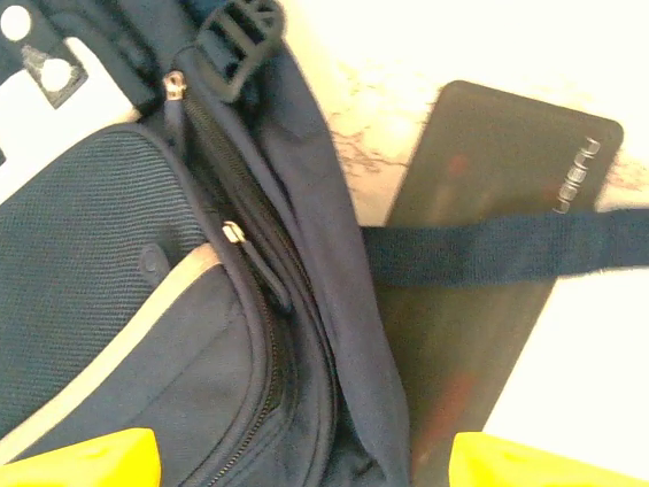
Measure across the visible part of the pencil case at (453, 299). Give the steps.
Physical size ≈ 6.9 cm
Opposite edges: (381, 268), (530, 333)
Size in pixels = sqrt((530 - 381)^2 + (333 - 268)^2) = 163 px
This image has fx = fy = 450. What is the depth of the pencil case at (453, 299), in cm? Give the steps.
Distance = focal length * physical size / size in pixels = 450 * 6.9 / 163 = 19.0 cm
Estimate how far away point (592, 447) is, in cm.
18.4
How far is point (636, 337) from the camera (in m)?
0.177
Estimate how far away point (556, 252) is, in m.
0.174
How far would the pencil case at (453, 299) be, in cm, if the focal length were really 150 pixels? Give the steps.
Distance = focal length * physical size / size in pixels = 150 * 6.9 / 163 = 6.3 cm
